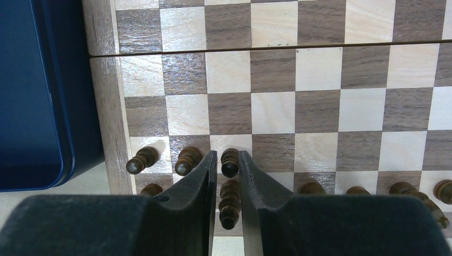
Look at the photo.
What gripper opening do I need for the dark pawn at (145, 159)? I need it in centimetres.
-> 1.2 centimetres
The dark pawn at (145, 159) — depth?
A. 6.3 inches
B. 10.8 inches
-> A. 6.3 inches
